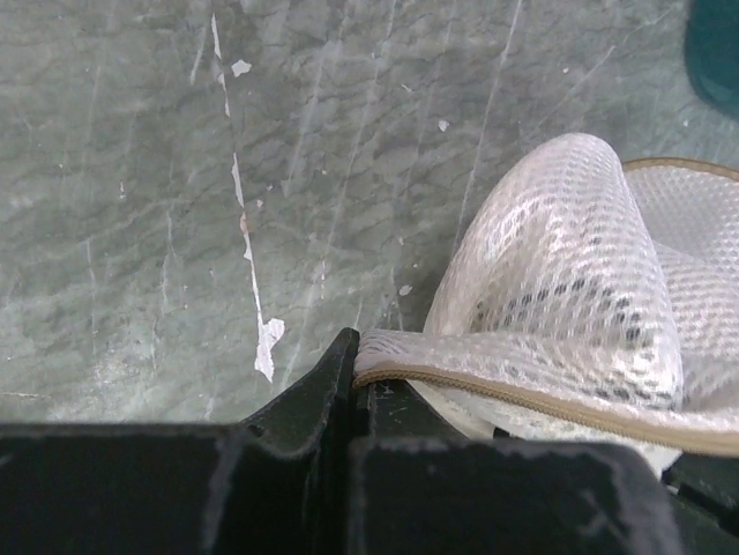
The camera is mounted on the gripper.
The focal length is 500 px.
Relative to the camera, the surface at column 688, row 106 is deeper than the surface at column 348, row 415 by 282 millimetres.
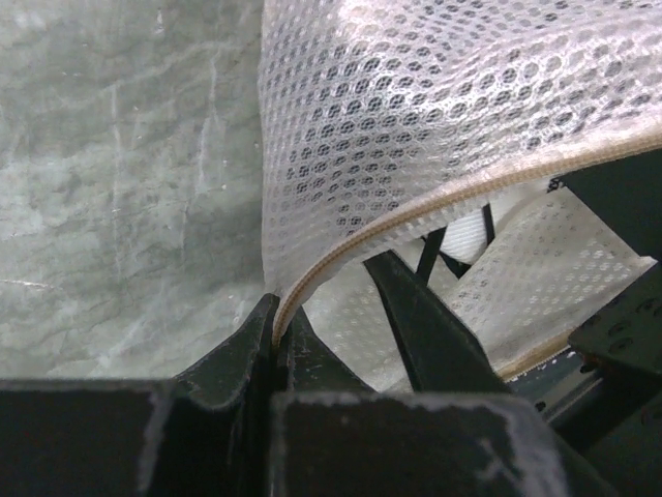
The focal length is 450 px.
Relative to the camera, the surface at column 358, row 364 is deeper than the surface at column 155, row 165 by 81 millimetres.
